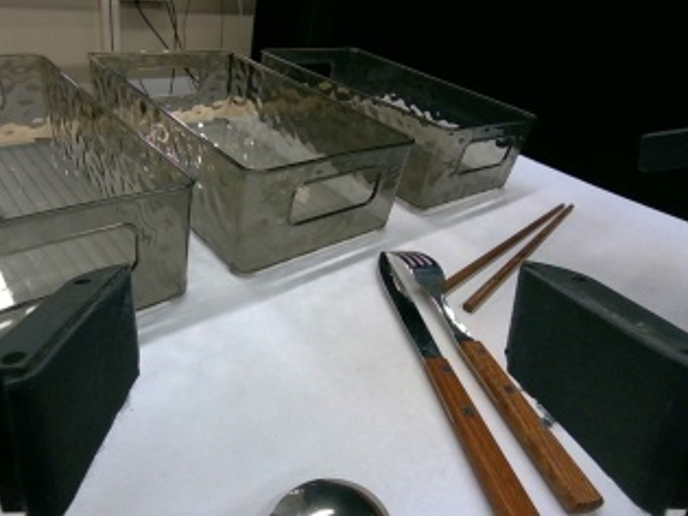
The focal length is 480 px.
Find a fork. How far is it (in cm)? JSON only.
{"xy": [573, 488], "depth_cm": 20.6}
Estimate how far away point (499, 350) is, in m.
0.29
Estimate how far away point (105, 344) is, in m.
0.07
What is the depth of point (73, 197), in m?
0.36
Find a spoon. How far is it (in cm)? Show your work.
Position in the image: (322, 497)
Endpoints: (282, 497), (374, 497)
Size in pixels = 374 − 282 = 92 px
Real size ≈ 3.9 cm
Distance from the camera = focal length × real size ÷ size in pixels = 480 × 3.9 ÷ 92 = 20.3 cm
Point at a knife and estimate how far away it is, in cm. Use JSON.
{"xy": [488, 464], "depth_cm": 21.1}
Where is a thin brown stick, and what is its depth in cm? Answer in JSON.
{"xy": [496, 280], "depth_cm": 34.4}
